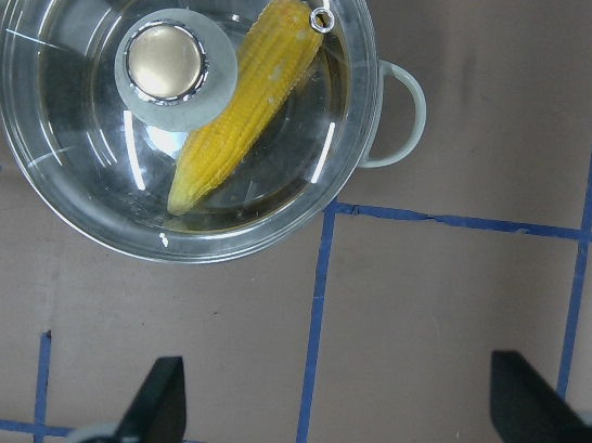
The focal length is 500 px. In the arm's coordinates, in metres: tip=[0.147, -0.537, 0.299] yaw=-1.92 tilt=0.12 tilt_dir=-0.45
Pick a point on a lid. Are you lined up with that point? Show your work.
Lid: at (154, 115)
Where the gripper would land: (307, 249)
Offset right in the image: about -0.089 m
Offset up in the image: about 0.098 m
Image right, in the arm's axes = (cos(yaw), sin(yaw)) = (cos(-1.92), sin(-1.92)) = (-0.342, -0.940)
Image up, in the arm's axes = (-sin(yaw), cos(yaw)) = (0.940, -0.342)
Move = offset right * image right + offset up * image up = -0.089 * (-0.342, -0.940) + 0.098 * (0.940, -0.342) = (0.123, 0.050) m
New position = tip + move = (0.147, -0.537) + (0.123, 0.050) = (0.270, -0.487) m
Length of the move = sqrt(0.123^2 + 0.050^2) = 0.133 m
Lined up (within 0.02 m)? 0.133 >= 0.02, so no
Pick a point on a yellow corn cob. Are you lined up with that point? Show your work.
Yellow corn cob: at (281, 44)
Where the gripper would land: (307, 249)
Offset right in the image: about -0.018 m
Offset up in the image: about 0.158 m
Image right, in the arm's axes = (cos(yaw), sin(yaw)) = (cos(-1.92), sin(-1.92)) = (-0.342, -0.940)
Image up, in the arm's axes = (-sin(yaw), cos(yaw)) = (0.940, -0.342)
Move = offset right * image right + offset up * image up = -0.018 * (-0.342, -0.940) + 0.158 * (0.940, -0.342) = (0.155, -0.037) m
New position = tip + move = (0.147, -0.537) + (0.155, -0.037) = (0.302, -0.574) m
Length of the move = sqrt(0.155^2 + (-0.037)^2) = 0.159 m
Lined up (within 0.02 m)? 0.159 >= 0.02, so no
